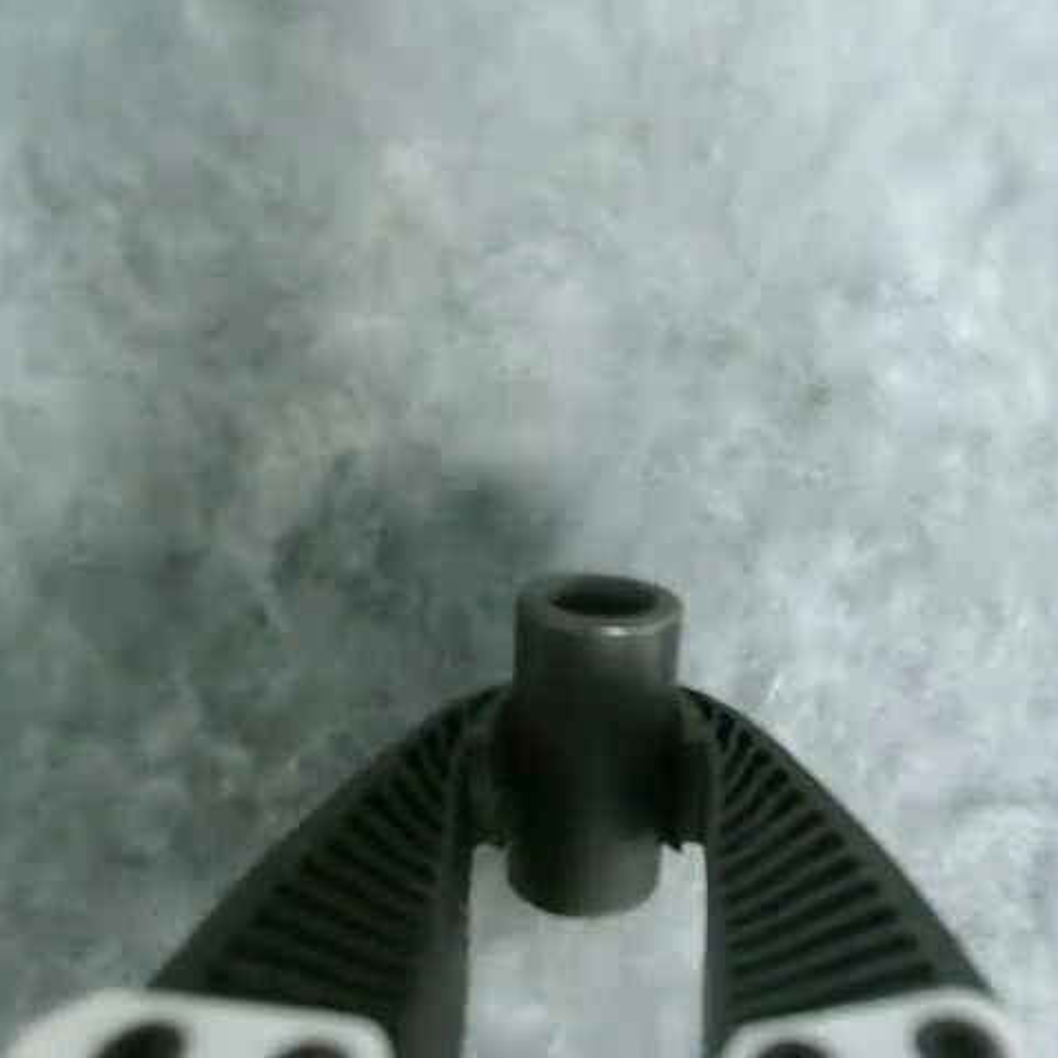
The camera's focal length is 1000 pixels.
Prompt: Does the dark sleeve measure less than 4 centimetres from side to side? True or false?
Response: True.

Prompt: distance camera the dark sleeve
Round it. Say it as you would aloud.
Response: Eleven centimetres.

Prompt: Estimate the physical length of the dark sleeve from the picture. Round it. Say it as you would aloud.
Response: Four centimetres.

